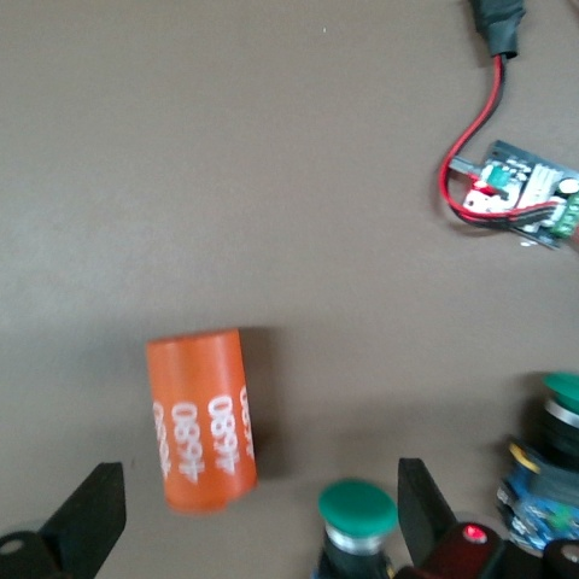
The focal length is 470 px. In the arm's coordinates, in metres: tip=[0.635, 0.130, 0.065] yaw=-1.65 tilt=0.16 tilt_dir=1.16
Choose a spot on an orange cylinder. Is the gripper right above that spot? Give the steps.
Orange cylinder: pixel (203, 419)
Spot straight below the gripper: (296, 407)
Error right in the picture ≈ -0.038 m
Error up in the picture ≈ 0.005 m (measured in the arm's xy plane; from this camera angle, the point appears below the landing spot)
Picture right, in the arm's axes = (cos(yaw), sin(yaw)) = (cos(-1.65), sin(-1.65)) = (-0.079, -0.997)
Picture up, in the arm's axes = (-sin(yaw), cos(yaw)) = (0.997, -0.079)
Move = error right * picture right + error up * picture up = -0.038 * (-0.079, -0.997) + 0.005 * (0.997, -0.079) = (0.008, 0.037) m
New position = tip + move = (0.635, 0.130) + (0.008, 0.037) = (0.643, 0.167) m
Distance to move = sqrt(0.008^2 + 0.037^2) = 0.038 m
Lined up (within 0.02 m)? 0.038 >= 0.02, so no
